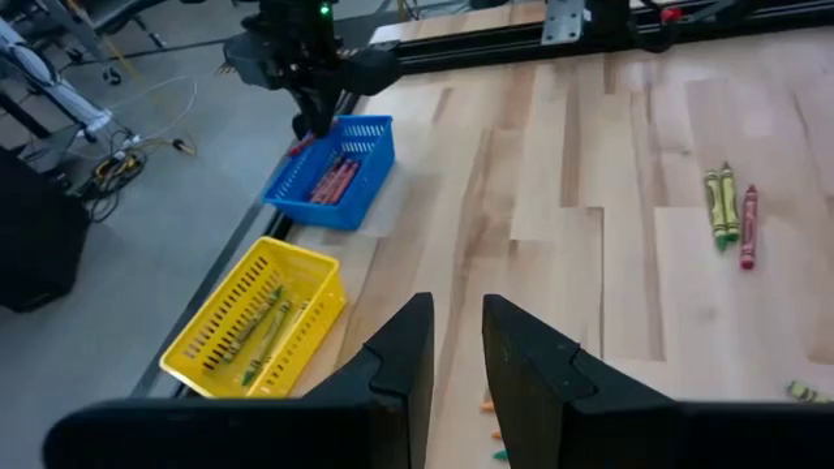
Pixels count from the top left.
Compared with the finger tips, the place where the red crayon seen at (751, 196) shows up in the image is higher.
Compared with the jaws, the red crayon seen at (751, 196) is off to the right.
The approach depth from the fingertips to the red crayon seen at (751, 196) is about 26.8 centimetres.
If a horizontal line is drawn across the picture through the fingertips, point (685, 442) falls below it.
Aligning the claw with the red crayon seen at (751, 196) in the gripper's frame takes 28.4 centimetres to the right and 3.6 centimetres down.
